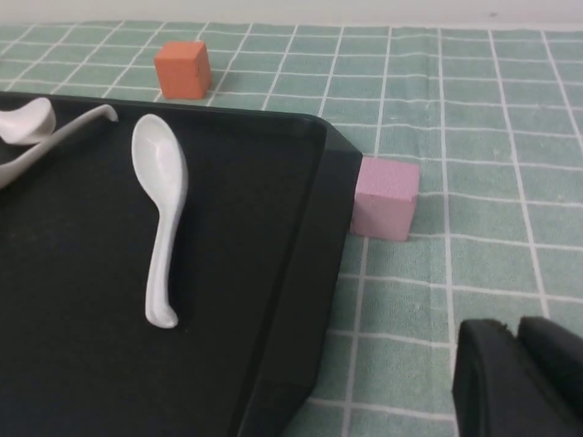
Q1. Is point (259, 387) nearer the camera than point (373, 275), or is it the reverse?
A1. point (259, 387)

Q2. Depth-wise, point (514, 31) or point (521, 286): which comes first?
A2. point (521, 286)

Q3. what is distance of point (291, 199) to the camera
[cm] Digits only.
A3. 34.6

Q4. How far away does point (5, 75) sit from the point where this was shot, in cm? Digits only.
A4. 49.1

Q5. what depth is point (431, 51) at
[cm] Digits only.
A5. 50.4

